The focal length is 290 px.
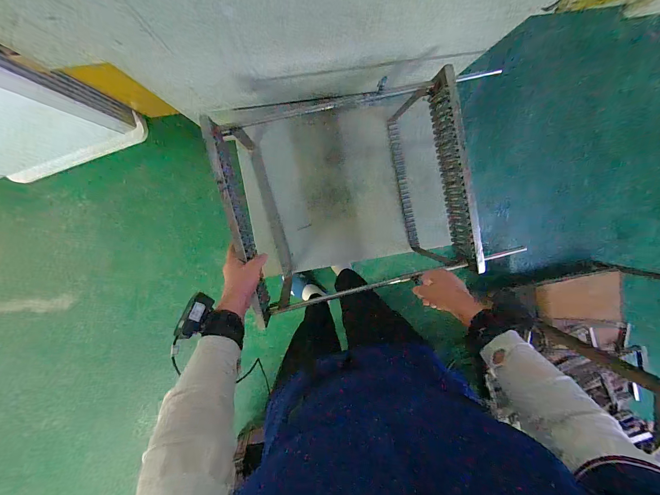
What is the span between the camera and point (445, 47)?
1.944ft

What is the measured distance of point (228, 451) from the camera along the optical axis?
0.328 m

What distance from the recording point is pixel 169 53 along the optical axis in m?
0.455

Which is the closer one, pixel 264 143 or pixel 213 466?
pixel 213 466

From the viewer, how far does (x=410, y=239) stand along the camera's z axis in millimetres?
826

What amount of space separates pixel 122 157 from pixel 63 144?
20.1 cm

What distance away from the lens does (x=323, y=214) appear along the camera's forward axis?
0.822 meters

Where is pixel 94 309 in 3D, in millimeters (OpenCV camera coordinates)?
(-1003, 263, 1234)

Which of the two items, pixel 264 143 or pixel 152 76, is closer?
pixel 152 76

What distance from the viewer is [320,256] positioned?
2.720 ft

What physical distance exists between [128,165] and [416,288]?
125.6 cm

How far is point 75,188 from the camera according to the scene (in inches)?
44.09

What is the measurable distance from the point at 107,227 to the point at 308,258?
3.122ft

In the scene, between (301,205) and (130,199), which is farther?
(130,199)

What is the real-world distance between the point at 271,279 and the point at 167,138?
89.2cm

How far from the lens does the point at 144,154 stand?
3.964ft

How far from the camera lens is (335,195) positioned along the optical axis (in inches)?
32.22

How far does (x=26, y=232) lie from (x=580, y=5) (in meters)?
1.680

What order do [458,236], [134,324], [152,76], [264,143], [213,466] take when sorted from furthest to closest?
1. [134,324]
2. [264,143]
3. [458,236]
4. [152,76]
5. [213,466]

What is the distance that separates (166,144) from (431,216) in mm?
1135

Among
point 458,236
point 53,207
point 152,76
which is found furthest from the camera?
point 53,207

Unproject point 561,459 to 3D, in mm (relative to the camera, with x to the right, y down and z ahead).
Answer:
(245, 225, 308)

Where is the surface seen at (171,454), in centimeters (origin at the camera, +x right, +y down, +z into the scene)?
(-16.4, 21.4, 30.0)
